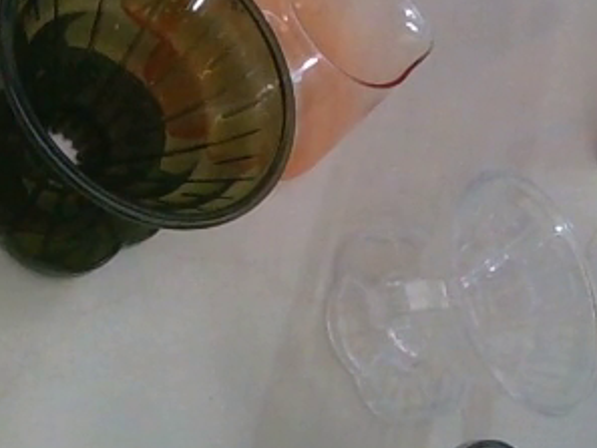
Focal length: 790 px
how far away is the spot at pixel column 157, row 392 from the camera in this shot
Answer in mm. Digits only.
308
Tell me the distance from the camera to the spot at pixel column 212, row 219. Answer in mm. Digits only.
243
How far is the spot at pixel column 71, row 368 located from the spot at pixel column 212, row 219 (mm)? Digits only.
89
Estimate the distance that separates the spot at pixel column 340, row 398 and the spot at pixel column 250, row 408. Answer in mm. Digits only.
50
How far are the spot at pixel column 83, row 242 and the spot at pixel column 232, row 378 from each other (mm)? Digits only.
85
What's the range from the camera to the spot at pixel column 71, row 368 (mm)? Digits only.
290
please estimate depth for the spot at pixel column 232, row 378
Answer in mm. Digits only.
331
